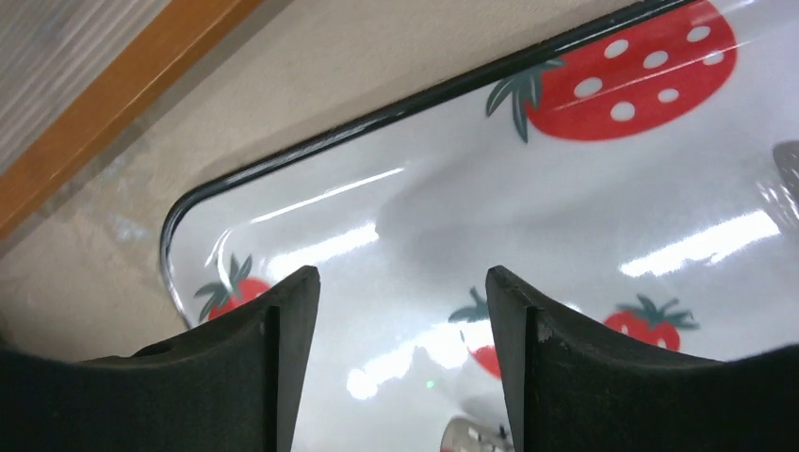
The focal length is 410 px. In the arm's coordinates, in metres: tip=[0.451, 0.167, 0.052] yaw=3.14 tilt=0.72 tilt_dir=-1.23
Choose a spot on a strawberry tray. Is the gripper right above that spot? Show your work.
Strawberry tray: at (589, 165)
Going straight down, the gripper lands at: (425, 250)
Error right in the image ≈ 0.064 m
Error up in the image ≈ 0.039 m
Image right, in the arm's axes = (cos(yaw), sin(yaw)) = (cos(3.14), sin(3.14)) = (-1.000, 0.002)
Image up, in the arm's axes = (-sin(yaw), cos(yaw)) = (-0.002, -1.000)
Move = error right × image right + error up × image up = 0.064 × (-1.000, 0.002) + 0.039 × (-0.002, -1.000) = (-0.064, -0.039) m
Target = tip + move = (0.451, 0.167) + (-0.064, -0.039) = (0.387, 0.128) m
Distance to move = √((-0.064)² + (-0.039)²) = 0.075 m
Lined up (within 0.02 m)? 0.075 ≥ 0.02, so no
